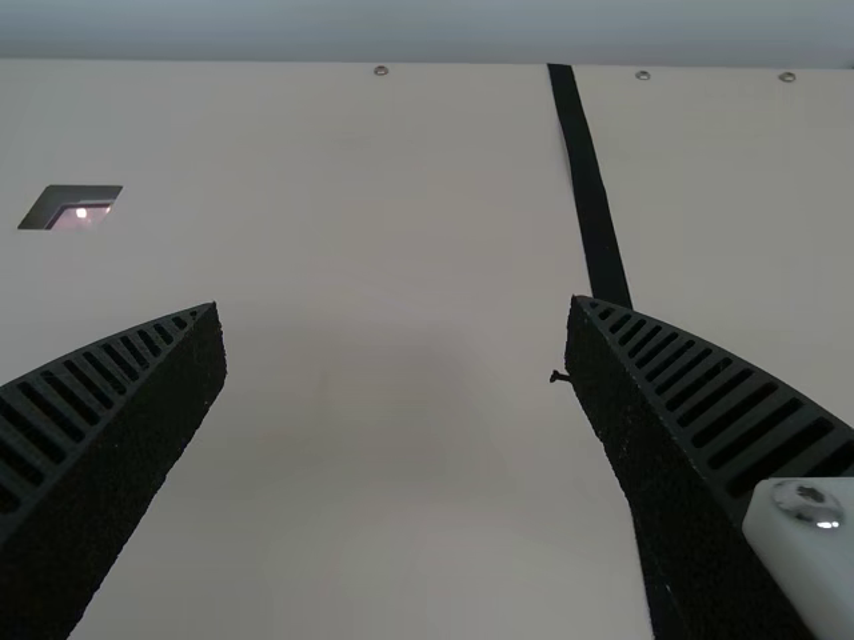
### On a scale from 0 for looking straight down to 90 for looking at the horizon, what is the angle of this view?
37°

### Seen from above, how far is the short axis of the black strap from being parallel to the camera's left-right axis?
3°

